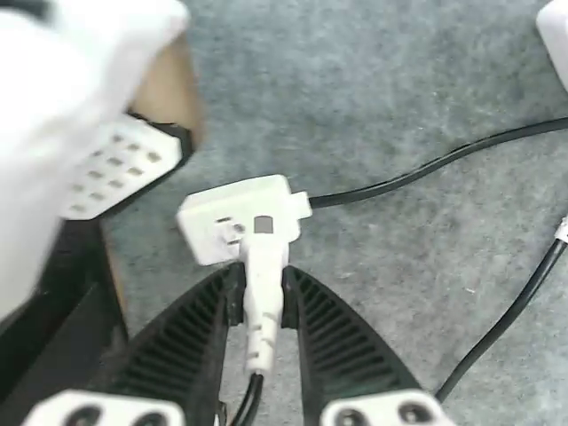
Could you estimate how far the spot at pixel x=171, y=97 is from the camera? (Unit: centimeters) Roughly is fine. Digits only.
17
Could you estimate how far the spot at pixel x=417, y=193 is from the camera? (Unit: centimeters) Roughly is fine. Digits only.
19
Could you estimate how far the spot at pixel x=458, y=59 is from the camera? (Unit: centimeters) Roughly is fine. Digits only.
16
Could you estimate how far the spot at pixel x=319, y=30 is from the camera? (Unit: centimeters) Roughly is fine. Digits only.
16
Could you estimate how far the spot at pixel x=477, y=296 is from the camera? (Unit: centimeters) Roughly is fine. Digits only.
21
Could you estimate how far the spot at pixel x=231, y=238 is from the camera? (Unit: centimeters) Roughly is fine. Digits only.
17
